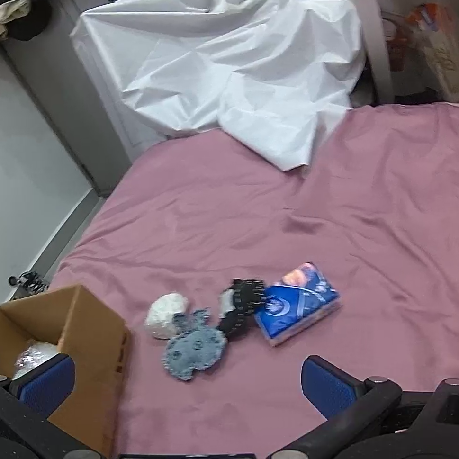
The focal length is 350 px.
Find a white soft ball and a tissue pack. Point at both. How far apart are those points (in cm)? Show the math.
White soft ball: at (159, 326), depth ≈ 35.9 cm
Tissue pack: at (301, 298), depth ≈ 29.6 cm
Offset in the image plane ≈ 13.2 cm
Depth offset = 35.9 − 29.6 = 6.3 cm
Distance = √(offset in the image plane² + depth offset²) = √(13.2² + 6.3²) = 14.6 cm
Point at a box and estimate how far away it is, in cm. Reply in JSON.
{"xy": [49, 324], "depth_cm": 40.6}
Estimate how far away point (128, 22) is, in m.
0.668
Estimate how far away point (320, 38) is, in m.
0.537
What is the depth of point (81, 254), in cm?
56.9
